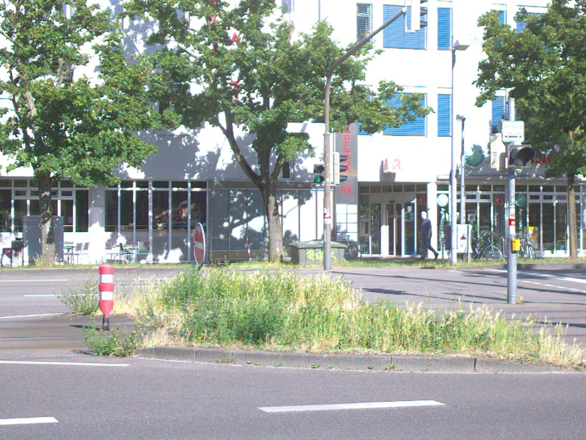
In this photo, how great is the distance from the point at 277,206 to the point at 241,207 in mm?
4888

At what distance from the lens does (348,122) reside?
42783mm

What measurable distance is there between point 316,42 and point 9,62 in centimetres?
1099

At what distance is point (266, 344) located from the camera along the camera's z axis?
45.0 feet

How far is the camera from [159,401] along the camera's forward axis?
1108 centimetres

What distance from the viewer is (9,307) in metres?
22.1

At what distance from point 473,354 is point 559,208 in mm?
43479

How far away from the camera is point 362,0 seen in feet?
171

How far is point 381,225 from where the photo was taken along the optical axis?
183ft

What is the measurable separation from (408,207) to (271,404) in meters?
44.5

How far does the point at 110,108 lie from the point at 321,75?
11.2m

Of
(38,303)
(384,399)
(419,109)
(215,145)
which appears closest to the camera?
(384,399)

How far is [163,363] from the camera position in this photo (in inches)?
531

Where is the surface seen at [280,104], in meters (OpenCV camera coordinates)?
(-0.41, -3.75, 45.47)

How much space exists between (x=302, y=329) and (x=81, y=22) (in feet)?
89.5

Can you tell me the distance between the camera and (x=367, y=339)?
45.4 ft

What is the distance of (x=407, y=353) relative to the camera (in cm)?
1324

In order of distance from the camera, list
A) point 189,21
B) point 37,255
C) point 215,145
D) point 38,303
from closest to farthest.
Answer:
1. point 38,303
2. point 37,255
3. point 189,21
4. point 215,145

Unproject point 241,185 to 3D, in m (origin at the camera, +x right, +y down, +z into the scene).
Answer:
(-1.88, -1.23, 50.60)

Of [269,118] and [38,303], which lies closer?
[38,303]

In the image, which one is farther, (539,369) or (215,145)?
(215,145)

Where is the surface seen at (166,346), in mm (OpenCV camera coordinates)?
(-1282, 1274, 14158)

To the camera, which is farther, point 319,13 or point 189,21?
point 319,13
